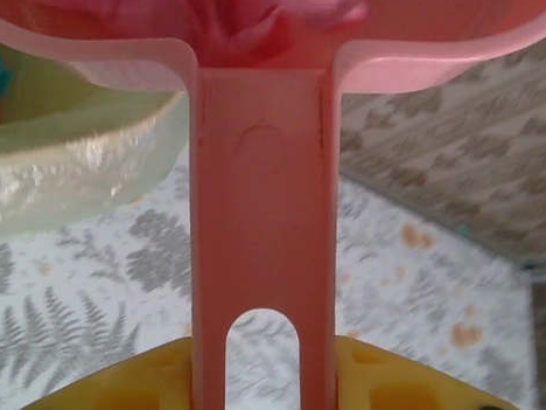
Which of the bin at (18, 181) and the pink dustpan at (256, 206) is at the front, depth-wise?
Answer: The pink dustpan
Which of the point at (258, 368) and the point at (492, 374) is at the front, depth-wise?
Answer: The point at (258, 368)
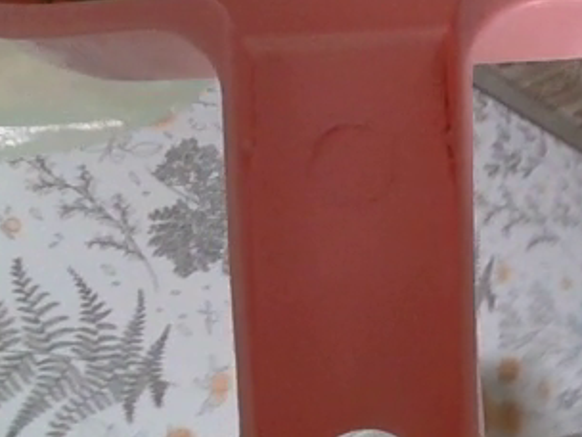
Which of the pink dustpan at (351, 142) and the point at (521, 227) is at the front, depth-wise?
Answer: The pink dustpan at (351, 142)
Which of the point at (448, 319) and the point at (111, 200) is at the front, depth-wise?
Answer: The point at (448, 319)
